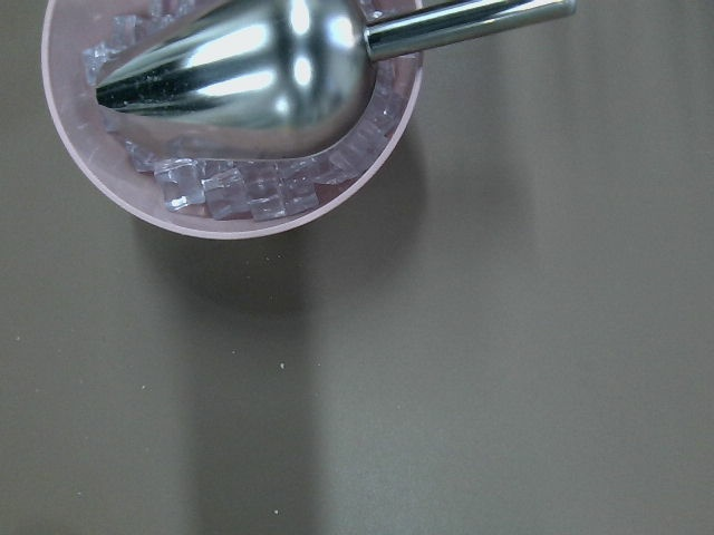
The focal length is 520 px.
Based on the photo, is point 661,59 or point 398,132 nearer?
point 398,132

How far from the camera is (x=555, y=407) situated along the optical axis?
34.4 centimetres

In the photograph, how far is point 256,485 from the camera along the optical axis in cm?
35.4

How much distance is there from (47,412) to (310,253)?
218 millimetres

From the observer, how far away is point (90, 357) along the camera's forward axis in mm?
362

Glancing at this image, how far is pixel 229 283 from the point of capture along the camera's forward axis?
1.175 ft

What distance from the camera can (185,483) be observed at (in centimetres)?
35.6

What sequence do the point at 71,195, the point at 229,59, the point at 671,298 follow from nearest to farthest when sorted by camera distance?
the point at 229,59 < the point at 671,298 < the point at 71,195

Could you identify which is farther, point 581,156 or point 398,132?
point 581,156

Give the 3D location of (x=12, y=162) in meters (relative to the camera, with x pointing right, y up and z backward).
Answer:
(-0.248, 0.075, -0.369)

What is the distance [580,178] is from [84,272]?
1.146 feet

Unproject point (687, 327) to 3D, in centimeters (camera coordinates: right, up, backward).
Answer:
(21.8, -4.1, -34.1)

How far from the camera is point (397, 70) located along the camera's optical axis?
0.934ft

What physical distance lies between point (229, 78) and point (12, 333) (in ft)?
0.838

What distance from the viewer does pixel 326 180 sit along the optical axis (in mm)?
300

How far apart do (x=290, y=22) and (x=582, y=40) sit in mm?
215

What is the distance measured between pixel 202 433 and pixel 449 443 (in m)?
0.169

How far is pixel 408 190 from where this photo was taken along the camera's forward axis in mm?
353

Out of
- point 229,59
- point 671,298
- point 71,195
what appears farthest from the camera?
point 71,195

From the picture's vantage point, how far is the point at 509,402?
0.346 m

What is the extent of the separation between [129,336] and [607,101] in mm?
365

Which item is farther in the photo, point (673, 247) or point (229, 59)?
point (673, 247)

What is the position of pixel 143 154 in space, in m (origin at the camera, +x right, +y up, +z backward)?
(-0.124, 0.064, -0.298)
